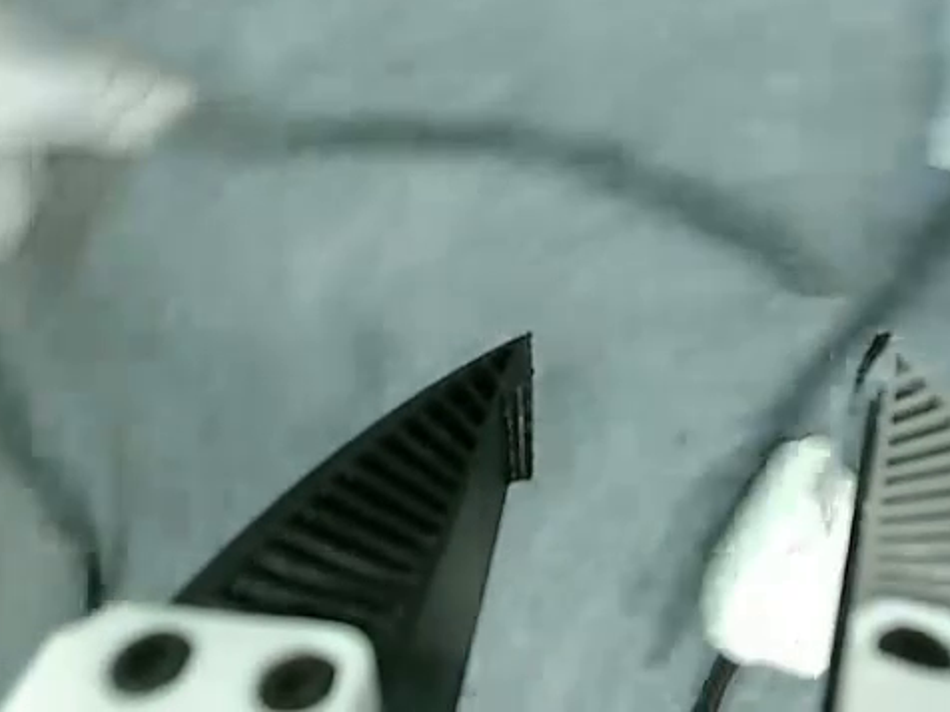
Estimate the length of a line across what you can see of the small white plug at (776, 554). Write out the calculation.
Physical size ≈ 5.2 cm
Opposite edges: (758, 665), (796, 439)
Size in pixels = √((796 − 758)² + (665 − 439)²) = 229 px
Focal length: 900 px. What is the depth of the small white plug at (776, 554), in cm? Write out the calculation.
Distance from the camera = focal length × physical size / size in pixels = 900 × 5.2 / 229 = 20.4 cm
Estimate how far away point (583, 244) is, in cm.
18.1
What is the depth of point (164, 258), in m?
0.193
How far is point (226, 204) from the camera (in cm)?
18.7
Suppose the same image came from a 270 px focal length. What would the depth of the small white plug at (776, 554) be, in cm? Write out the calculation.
Distance from the camera = focal length × physical size / size in pixels = 270 × 5.2 / 229 = 6.1 cm
